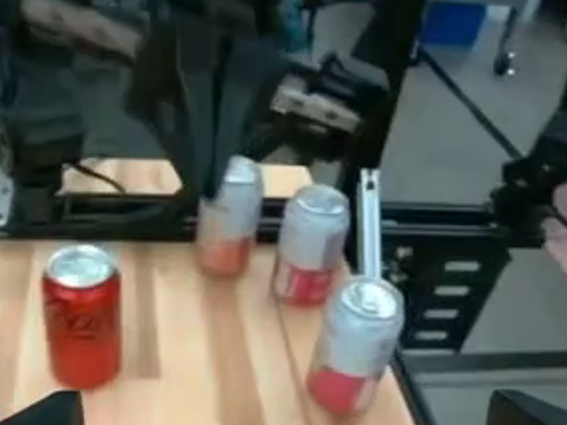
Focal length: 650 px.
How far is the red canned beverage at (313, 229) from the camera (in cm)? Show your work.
Real size ≈ 13.4 cm
Endpoints: (299, 305), (322, 185)
Size in pixels = √((322 − 299)² + (305 − 185)²) = 122 px
Depth = focal length × real size ÷ size in pixels = 650 × 13.4 ÷ 122 = 71.4 cm
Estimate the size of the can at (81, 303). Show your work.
Real size ≈ 13.2 cm
Endpoints: (81, 244), (81, 388)
Size in pixels = 388 − 244 = 144 px
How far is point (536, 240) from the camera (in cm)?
89.2
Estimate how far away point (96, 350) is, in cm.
55.9
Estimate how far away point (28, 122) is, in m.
0.645
